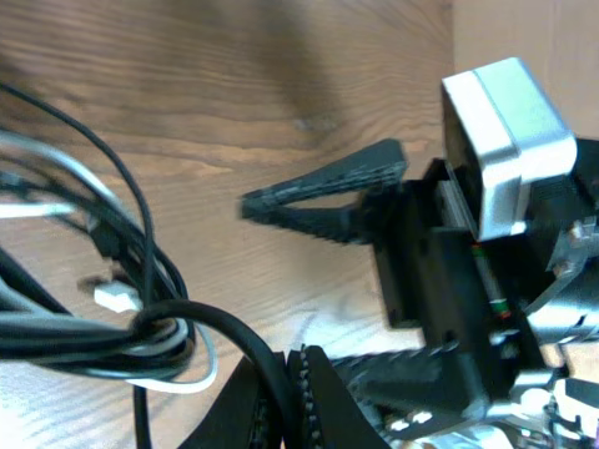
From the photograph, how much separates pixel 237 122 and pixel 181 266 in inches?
5.74

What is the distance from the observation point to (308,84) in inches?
18.51

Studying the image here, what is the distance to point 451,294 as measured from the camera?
0.146m

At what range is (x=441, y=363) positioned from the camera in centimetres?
13.3

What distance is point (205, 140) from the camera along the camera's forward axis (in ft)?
1.167

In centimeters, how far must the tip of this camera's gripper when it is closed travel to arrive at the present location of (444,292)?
8.1

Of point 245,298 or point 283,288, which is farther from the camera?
point 283,288

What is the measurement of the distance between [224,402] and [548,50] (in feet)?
2.950

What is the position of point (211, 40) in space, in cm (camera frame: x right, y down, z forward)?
(-7.9, -16.4, 35.7)

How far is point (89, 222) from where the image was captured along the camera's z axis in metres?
0.273

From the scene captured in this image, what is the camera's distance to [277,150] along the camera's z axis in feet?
1.417

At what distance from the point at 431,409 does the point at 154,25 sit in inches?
12.66

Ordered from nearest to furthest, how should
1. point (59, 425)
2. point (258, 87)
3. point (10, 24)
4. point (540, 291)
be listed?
1. point (540, 291)
2. point (10, 24)
3. point (59, 425)
4. point (258, 87)

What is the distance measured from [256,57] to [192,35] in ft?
0.254

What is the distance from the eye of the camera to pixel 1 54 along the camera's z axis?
234 mm

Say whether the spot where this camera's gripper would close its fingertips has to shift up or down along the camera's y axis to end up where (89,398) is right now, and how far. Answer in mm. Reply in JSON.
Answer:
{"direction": "down", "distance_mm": 91}

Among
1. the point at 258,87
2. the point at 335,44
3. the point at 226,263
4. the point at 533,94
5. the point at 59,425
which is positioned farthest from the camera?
the point at 335,44

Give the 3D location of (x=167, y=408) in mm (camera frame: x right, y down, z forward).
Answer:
(-111, 155, 336)

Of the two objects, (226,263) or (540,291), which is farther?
(226,263)

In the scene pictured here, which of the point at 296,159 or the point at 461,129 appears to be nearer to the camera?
the point at 461,129

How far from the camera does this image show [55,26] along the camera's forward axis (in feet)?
0.839

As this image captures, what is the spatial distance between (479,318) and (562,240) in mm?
49

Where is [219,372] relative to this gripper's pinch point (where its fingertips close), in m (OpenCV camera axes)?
(-0.072, 0.106, 0.284)

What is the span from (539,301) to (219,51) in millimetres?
327

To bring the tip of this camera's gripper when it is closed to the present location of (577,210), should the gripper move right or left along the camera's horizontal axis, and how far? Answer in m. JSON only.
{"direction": "right", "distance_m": 0.071}

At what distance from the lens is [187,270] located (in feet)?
1.138

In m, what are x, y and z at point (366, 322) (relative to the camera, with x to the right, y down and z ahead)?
(0.098, 0.145, 0.603)
